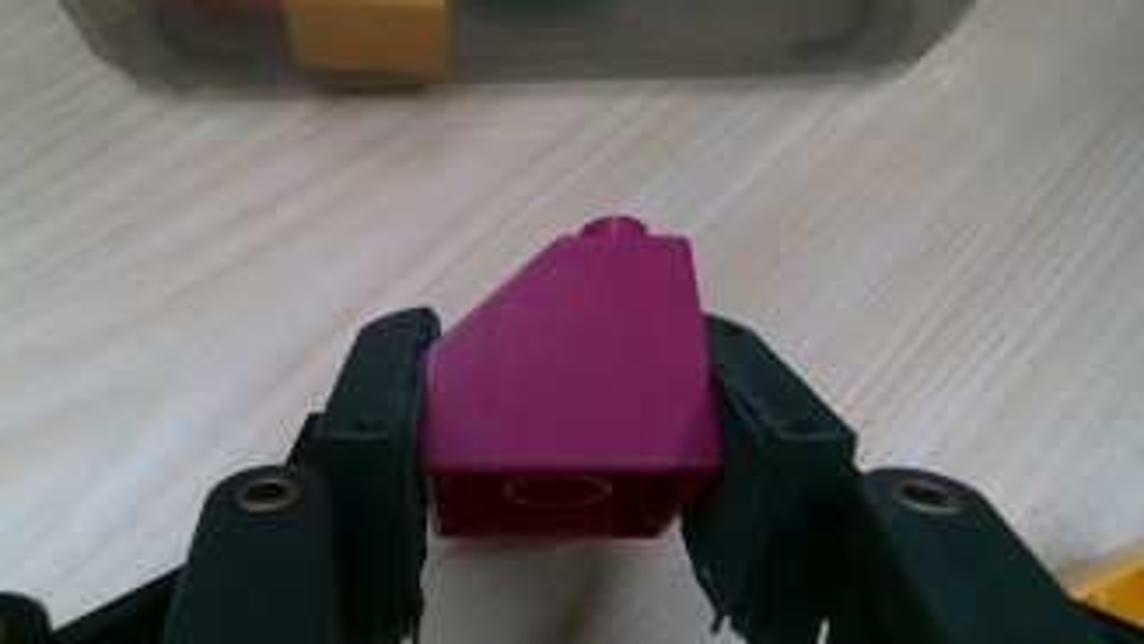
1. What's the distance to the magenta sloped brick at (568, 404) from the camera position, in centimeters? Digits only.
8.8
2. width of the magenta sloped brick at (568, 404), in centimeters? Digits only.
3.4
